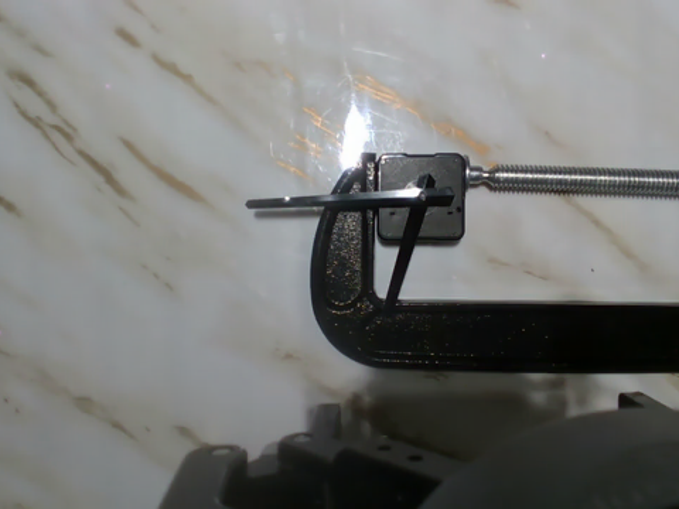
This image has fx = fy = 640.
1. What's the distance to pixel (169, 321) from the camera position?
43.3 cm
2. What's the camera's distance to pixel (265, 260)?
43.0 cm
3. quick q: pixel (262, 235) under 20 cm from the cam?
no
4. How far from pixel (74, 67) is pixel (74, 106)?
2.6 cm
5. Pixel (74, 106) closer than 30 cm to the lens?
no
